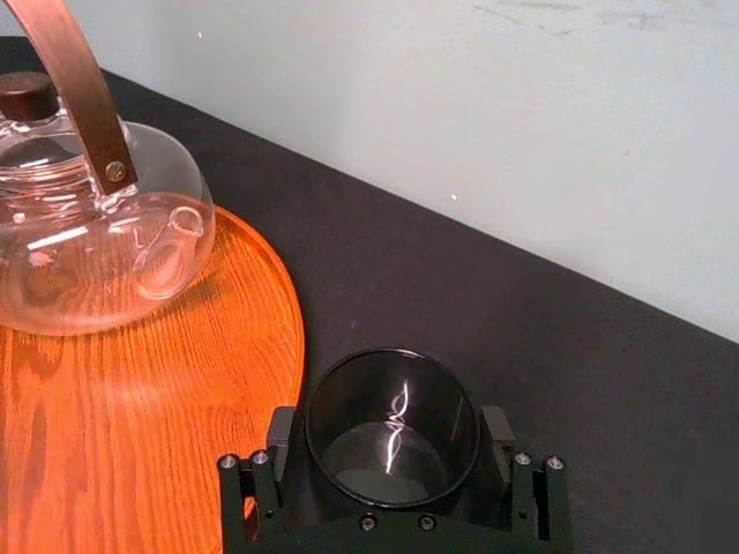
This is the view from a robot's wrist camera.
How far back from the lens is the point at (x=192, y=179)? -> About 26.8 cm
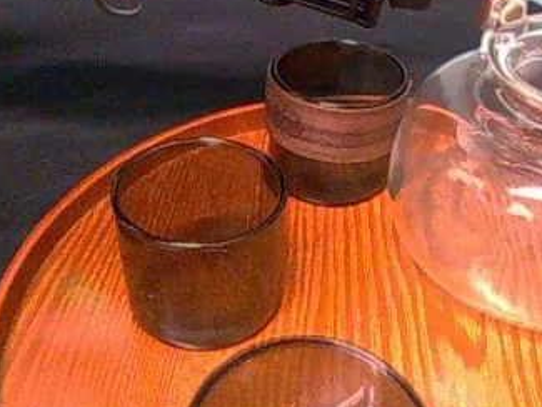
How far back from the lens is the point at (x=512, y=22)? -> About 28.1 cm
